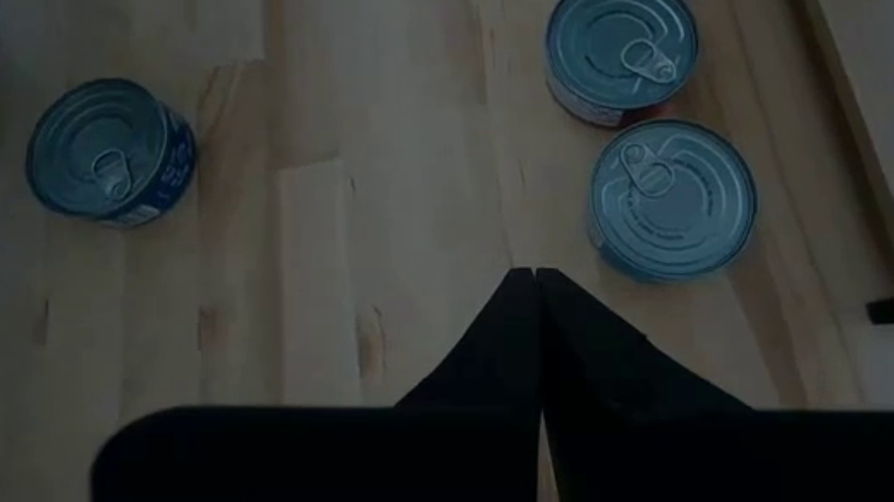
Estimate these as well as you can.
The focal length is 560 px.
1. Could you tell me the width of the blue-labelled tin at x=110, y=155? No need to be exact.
Just about 4 in.
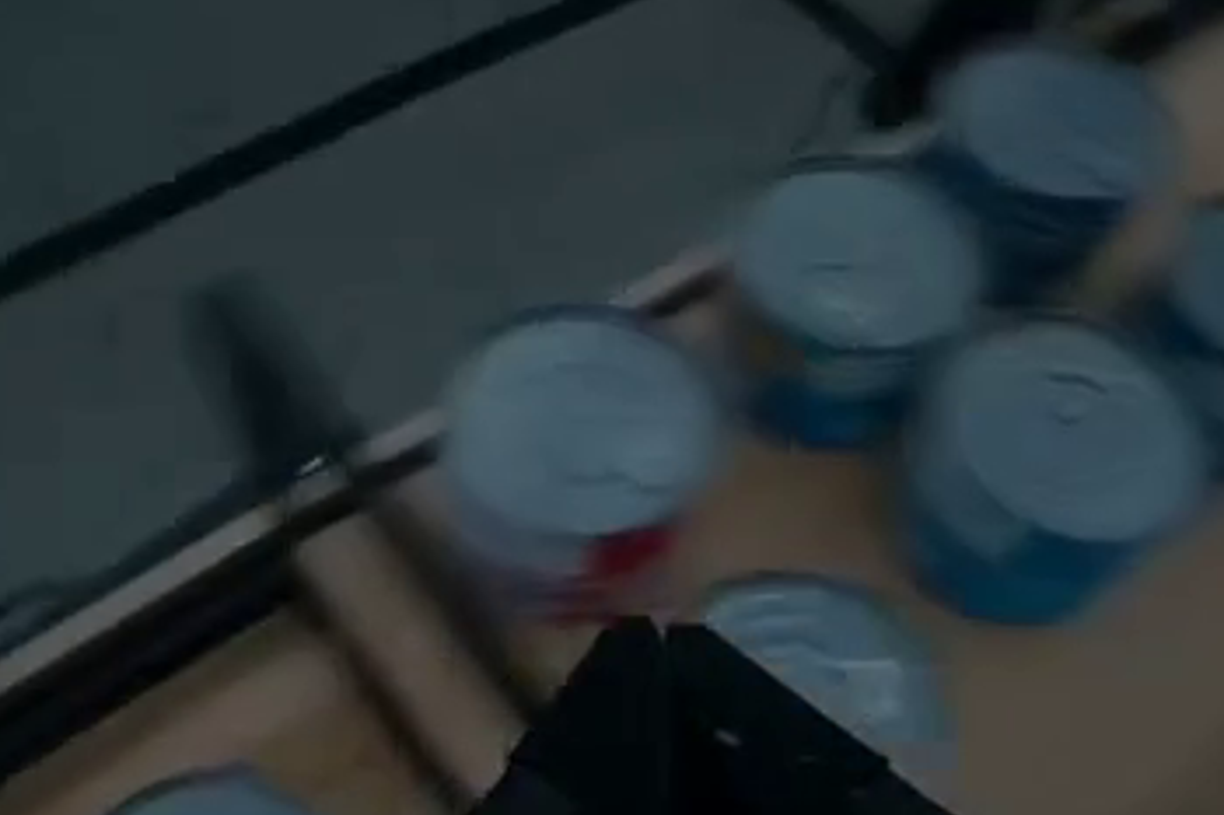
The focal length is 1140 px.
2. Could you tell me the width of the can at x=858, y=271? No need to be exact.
Just about 3 in.
